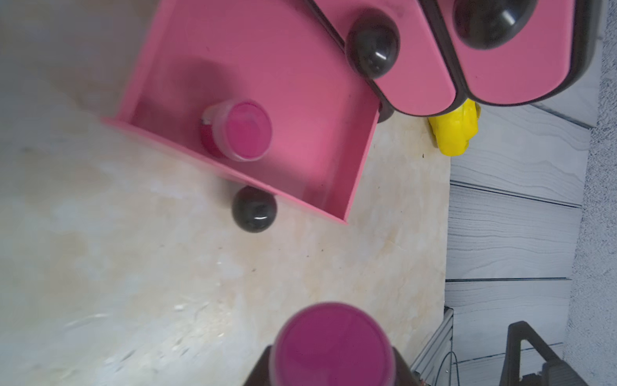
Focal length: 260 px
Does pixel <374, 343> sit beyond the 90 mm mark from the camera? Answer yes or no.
No.
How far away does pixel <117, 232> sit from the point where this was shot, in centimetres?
Approx. 15.0 cm.
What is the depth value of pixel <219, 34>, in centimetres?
Approx. 15.8 cm.
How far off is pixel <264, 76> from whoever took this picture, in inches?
Approx. 7.1 in.
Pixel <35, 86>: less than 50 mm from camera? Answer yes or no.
No.
